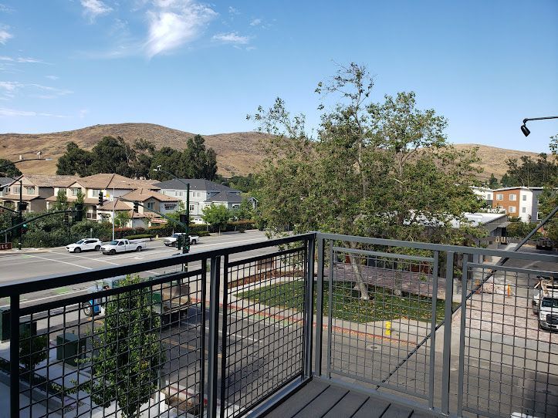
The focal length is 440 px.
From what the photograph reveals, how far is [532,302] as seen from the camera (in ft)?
11.8

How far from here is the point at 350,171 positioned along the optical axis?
18531 millimetres

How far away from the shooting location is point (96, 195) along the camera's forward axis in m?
56.8

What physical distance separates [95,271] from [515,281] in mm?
2601

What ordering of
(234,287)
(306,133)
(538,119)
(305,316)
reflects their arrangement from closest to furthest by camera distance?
(234,287)
(305,316)
(538,119)
(306,133)

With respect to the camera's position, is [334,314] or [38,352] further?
[334,314]

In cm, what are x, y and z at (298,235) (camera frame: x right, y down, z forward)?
(17, 23, 375)

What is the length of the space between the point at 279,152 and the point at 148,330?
19944mm

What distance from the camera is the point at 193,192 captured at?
66750mm

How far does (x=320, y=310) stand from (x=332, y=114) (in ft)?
55.8

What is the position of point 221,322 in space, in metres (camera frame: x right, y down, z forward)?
(-0.41, 0.80, 3.07)

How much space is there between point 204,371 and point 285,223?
699 inches

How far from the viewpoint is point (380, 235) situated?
61.7ft

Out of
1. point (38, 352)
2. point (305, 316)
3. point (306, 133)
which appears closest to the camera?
point (38, 352)

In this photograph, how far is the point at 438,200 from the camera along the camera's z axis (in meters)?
17.3

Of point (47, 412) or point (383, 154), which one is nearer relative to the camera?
point (47, 412)

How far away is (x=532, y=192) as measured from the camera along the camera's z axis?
192 ft

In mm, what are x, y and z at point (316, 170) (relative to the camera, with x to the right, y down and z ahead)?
(1677, -1694, 19422)

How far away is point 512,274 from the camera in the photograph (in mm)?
3021

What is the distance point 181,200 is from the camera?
212 ft

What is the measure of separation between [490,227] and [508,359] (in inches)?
788

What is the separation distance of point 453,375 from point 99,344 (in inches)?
523

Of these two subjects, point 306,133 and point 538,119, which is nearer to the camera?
point 538,119
